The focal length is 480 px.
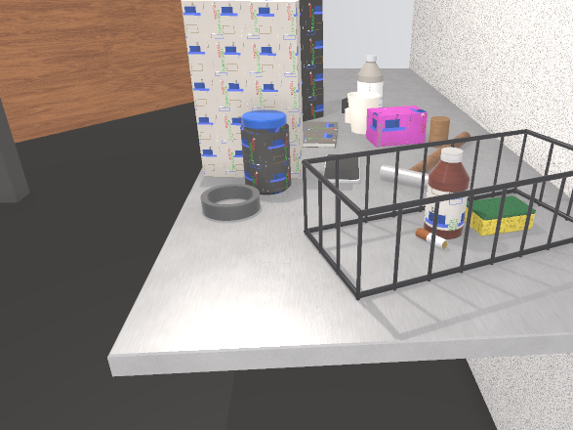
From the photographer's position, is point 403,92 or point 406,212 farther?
point 403,92

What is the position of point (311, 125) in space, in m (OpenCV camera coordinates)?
(0.065, -0.225, 1.215)

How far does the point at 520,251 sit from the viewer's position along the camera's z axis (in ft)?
2.059

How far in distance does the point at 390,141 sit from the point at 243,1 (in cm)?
45.2

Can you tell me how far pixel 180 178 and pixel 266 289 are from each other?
228.3 centimetres

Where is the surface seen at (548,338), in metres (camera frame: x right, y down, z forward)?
(0.284, 0.134, 0.491)

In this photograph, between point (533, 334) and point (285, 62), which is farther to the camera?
point (285, 62)

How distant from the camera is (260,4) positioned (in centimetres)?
79.7

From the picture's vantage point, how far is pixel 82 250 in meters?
2.085

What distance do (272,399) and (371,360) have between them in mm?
866

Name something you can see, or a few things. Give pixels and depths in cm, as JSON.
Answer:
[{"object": "bottle", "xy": [445, 183], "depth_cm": 65.0}, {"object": "battery", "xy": [427, 237], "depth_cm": 67.4}, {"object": "hammer", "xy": [416, 171], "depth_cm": 87.5}]

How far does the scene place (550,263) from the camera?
0.614m

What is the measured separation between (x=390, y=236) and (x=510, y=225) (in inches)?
7.12

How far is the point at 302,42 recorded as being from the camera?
3.948 ft

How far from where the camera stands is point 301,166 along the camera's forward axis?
920 millimetres

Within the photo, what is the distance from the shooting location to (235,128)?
0.896 metres

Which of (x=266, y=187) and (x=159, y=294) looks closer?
(x=159, y=294)

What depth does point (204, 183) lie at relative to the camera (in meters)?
0.918
